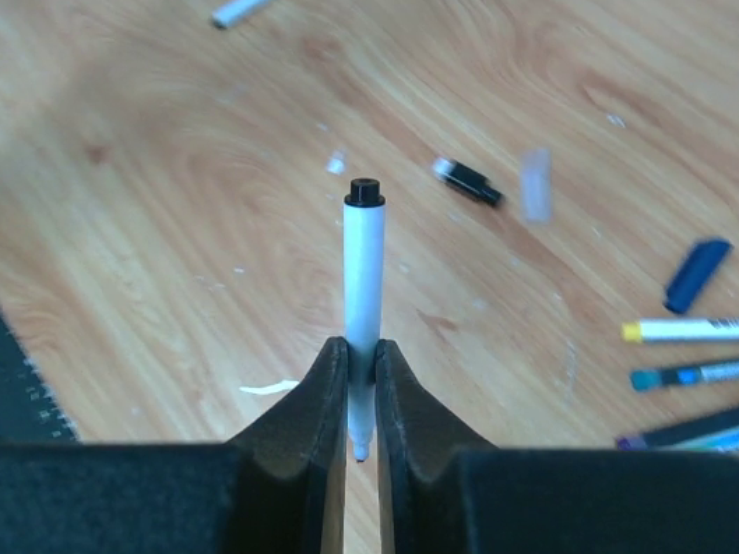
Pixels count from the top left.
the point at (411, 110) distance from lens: 327 mm.
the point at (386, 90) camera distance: 334 mm.
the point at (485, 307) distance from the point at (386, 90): 148 mm.
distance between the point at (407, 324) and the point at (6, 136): 331 mm.
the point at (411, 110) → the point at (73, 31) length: 275 mm.
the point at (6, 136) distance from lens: 395 mm.
